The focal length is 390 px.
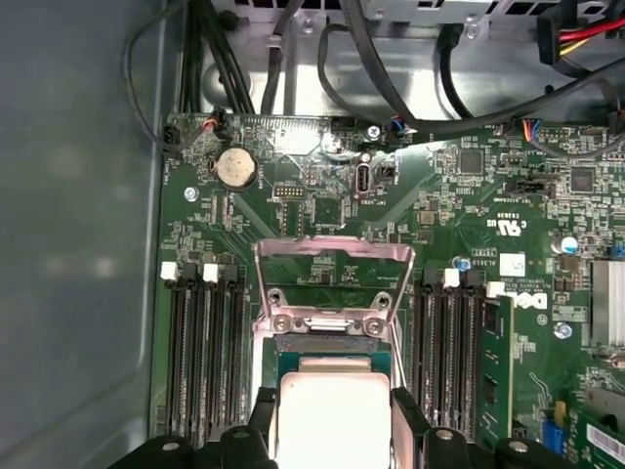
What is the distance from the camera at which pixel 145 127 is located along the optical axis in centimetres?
17.4

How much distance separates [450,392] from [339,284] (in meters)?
0.078

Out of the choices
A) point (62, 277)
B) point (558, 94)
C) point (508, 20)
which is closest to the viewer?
point (62, 277)

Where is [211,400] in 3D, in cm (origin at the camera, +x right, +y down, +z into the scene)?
(-5.2, 8.2, 19.6)

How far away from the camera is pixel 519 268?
0.651 ft

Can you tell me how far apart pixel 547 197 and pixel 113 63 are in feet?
0.705

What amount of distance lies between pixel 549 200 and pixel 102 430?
238mm

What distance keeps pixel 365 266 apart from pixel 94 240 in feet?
0.405

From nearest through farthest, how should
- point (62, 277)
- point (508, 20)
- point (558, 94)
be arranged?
point (62, 277)
point (558, 94)
point (508, 20)

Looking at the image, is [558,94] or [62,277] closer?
[62,277]

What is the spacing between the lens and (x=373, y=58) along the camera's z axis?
0.147m

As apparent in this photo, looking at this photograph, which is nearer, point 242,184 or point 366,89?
point 242,184

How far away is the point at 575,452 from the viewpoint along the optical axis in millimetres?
174

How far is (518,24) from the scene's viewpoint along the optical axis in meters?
0.215

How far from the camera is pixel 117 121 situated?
0.162 metres

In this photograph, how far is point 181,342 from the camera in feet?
0.642

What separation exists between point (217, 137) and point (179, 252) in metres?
0.063

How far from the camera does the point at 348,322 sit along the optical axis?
193mm

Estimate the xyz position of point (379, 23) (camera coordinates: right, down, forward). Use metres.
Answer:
(0.038, -0.121, 0.216)

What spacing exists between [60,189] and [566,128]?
9.23 inches

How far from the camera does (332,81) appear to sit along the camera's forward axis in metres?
0.219

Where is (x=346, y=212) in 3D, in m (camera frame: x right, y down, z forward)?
(0.017, -0.014, 0.202)

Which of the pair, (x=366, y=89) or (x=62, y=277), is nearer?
(x=62, y=277)
